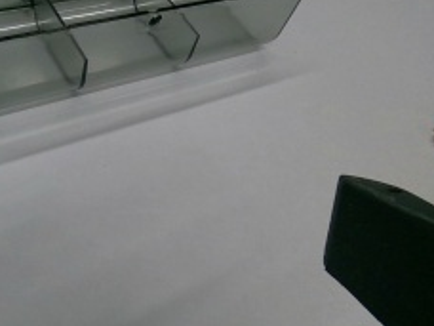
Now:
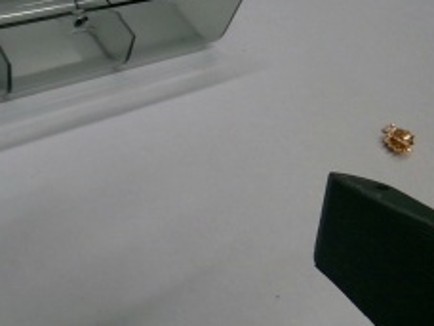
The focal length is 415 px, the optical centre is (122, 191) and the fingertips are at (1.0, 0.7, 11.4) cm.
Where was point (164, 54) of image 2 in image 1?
[220, 54]
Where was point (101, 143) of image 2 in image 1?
[164, 138]
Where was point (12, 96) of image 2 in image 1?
[80, 91]
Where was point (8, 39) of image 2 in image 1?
[82, 37]
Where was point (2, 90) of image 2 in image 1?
[74, 85]
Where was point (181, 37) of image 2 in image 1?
[235, 38]
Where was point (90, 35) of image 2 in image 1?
[150, 35]
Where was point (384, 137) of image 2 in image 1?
out of view
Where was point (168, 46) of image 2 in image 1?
[223, 47]
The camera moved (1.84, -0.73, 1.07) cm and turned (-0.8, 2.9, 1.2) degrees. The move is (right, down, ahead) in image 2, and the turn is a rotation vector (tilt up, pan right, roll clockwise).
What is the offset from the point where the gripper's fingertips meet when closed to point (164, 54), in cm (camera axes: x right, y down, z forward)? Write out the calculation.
In image 1: (220, 54)
Lens distortion: small
Without the rotation = (220, 54) rotated by (0.8, -2.9, -1.2) degrees = (196, 47)
Parallax in x = 196 - 164 = 32 px
Pixels from centre = 196 - 122 = 74 px
Depth = (focal length * move right - pixels from centre * move ahead) / parallax = (415 * 1.84 - 74 * 1.07) / 32 = (763.6 - 79.18) / 32 = 684.42 / 32 = 21.4 cm
Right of the camera = (x - centre x) * depth / focal length = (164 - 122) * 21.4 / 415 = 2.2 cm
Down from the camera = (y - centre y) * depth / focal length = (54 - 191) * 21.4 / 415 = -7.1 cm
Offset = (right, down, depth) - fingertips = (2.2, -7.1, 21.4) - (1.0, 0.7, 11.4) = (1.2, -7.8, 10.0) cm
Between the fingers? no
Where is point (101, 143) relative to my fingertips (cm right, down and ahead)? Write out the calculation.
In image 1: (164, 138)
Lens distortion: small
Without the rotation = (164, 138) rotated by (0.8, -2.9, -1.2) degrees = (142, 132)
Parallax in x = 142 - 101 = 41 px
Pixels from centre = 142 - 122 = 20 px
Depth = (focal length * move right - pixels from centre * move ahead) / parallax = (415 * 1.84 - 20 * 1.07) / 41 = (763.6 - 21.4) / 41 = 742.2 / 41 = 18.1 cm
Right of the camera = (x - centre x) * depth / focal length = (101 - 122) * 18.1 / 415 = -0.9 cm
Down from the camera = (y - centre y) * depth / focal length = (143 - 191) * 18.1 / 415 = -2.1 cm
Offset = (right, down, depth) - fingertips = (-0.9, -2.1, 18.1) - (1.0, 0.7, 11.4) = (-1.9, -2.8, 6.7) cm
Between the fingers? no
